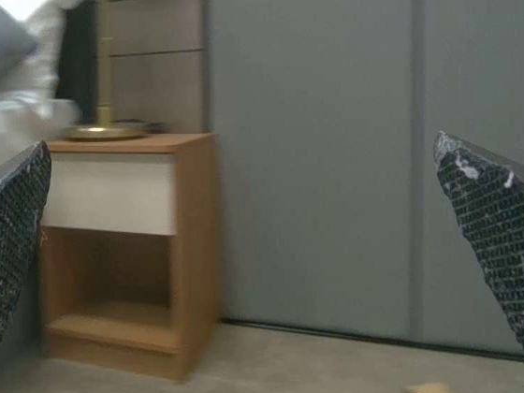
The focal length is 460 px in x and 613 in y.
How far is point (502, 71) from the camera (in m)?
1.00
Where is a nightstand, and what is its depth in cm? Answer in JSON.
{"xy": [154, 264], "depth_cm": 128.6}
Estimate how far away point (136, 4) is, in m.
1.27
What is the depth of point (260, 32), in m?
1.17
